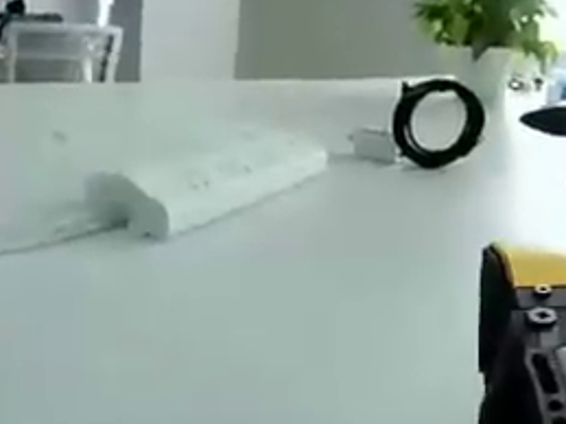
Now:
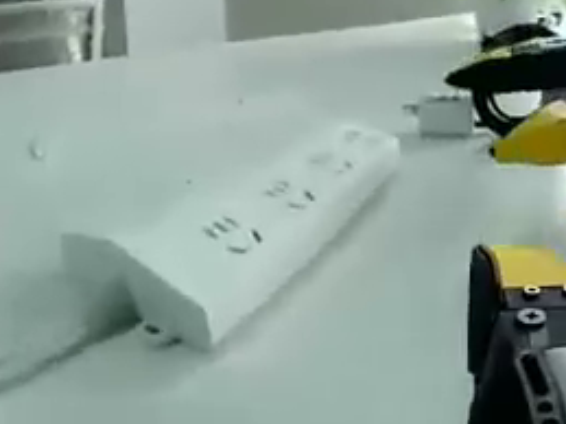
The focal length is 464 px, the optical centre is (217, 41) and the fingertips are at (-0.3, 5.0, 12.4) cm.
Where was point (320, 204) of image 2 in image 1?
[254, 176]
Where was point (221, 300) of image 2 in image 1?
[179, 208]
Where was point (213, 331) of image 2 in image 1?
[171, 226]
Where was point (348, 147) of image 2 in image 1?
[285, 150]
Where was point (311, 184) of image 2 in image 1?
[251, 164]
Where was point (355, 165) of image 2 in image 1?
[287, 160]
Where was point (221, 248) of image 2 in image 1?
[185, 185]
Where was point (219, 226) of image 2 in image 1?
[187, 175]
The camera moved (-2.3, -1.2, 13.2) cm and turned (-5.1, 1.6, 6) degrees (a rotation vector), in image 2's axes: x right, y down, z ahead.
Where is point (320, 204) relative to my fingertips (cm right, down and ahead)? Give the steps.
Same point in image 1: (254, 176)
Lens distortion: large, but it has little effect on this depth
Without the rotation = (254, 176) rotated by (5.1, -1.6, -6) degrees = (252, 128)
Shift in y = 128 - 204 = -76 px
Pixels from centre = 128 - 41 = 87 px
Depth = (focal length · move down - pixels from centre · move ahead) / shift = (464 · (-1.2) - 87 · 13.2) / (-76) = (-556.8 - 1148.4) / (-76) = -1705.2 / (-76) = 22.4 cm
Right of the camera ≈ 5.3 cm
Down from the camera ≈ 8.4 cm
From the fingertips = (right, down, depth) - fingertips = (5.3, 8.4, 22.4) - (-0.3, 5.0, 12.4) = (5.6, 3.4, 10.0) cm
Between the fingers? no
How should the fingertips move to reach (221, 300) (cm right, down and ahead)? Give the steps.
Same point in image 1: (179, 208)
Lens distortion: too large to triangulate
Depth ≈ 14.9 cm
Right of the camera ≈ 0.2 cm
Down from the camera ≈ 9.4 cm
From the fingertips = (right, down, depth) - fingertips = (0.2, 9.4, 14.9) - (-0.3, 5.0, 12.4) = (0.5, 4.4, 2.5) cm
Between the fingers? no
